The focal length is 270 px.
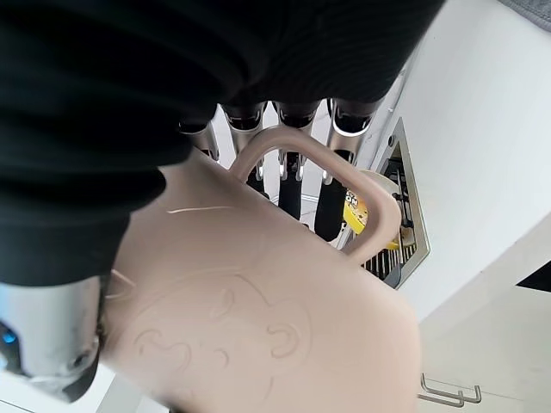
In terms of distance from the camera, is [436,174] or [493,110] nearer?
[493,110]

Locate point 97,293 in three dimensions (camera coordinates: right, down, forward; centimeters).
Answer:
(-4.8, 2.1, 7.9)

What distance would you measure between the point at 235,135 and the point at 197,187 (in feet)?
0.167

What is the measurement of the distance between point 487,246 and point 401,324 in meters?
0.233

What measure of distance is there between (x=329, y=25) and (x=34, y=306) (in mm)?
97

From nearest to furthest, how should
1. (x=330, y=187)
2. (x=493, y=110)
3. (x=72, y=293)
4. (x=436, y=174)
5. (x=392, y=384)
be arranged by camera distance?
(x=72, y=293) < (x=392, y=384) < (x=330, y=187) < (x=493, y=110) < (x=436, y=174)

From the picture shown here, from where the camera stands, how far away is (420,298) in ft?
1.179

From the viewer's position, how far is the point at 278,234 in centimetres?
9.1

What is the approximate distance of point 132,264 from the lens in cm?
8.5

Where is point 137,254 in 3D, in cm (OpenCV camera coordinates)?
(-3.9, 1.1, 8.5)

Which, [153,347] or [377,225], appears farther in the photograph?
[377,225]

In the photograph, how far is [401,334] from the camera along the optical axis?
0.337 ft

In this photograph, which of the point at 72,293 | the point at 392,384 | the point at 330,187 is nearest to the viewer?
the point at 72,293

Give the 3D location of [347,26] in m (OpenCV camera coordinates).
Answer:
(0.017, -0.039, 0.055)

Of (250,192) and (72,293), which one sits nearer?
(72,293)

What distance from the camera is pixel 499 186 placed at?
266 millimetres

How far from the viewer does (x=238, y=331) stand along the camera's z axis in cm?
8.5

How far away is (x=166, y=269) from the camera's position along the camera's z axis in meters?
0.085

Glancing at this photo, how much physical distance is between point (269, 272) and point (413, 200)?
444 millimetres

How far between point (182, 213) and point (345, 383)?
7.8 centimetres

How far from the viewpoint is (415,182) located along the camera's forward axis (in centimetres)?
46.0

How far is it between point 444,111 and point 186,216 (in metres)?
0.479

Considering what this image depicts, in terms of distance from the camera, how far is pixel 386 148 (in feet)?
2.205
